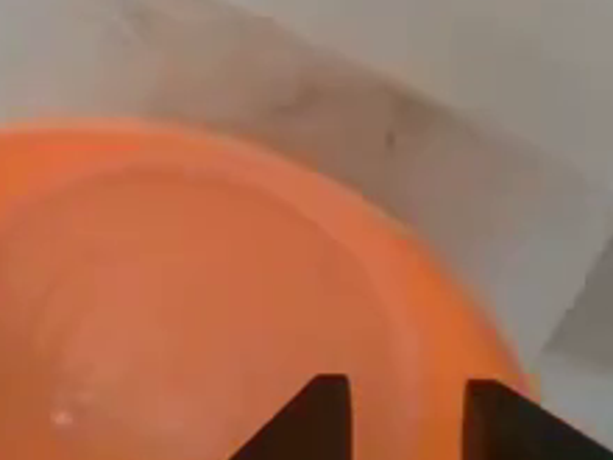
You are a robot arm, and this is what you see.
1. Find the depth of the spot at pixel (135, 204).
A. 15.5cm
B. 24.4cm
A
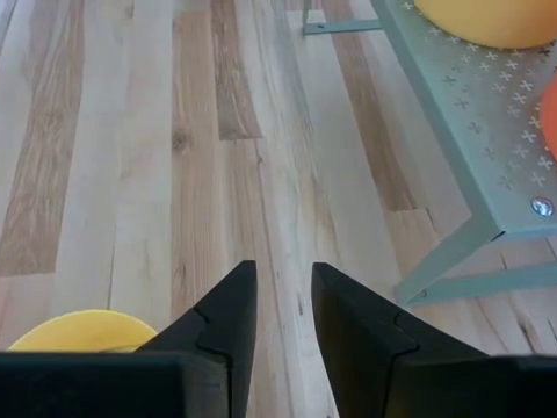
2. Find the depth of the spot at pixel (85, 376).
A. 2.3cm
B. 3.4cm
B
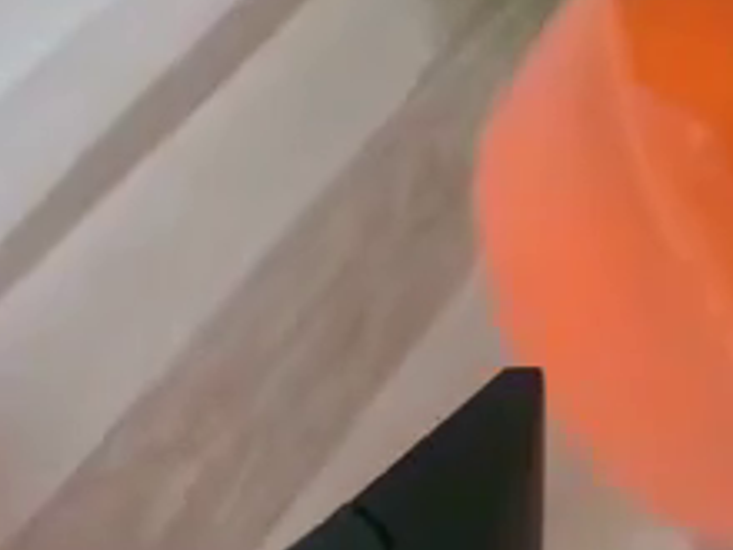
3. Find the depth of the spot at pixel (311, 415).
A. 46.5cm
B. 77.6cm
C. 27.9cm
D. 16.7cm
C
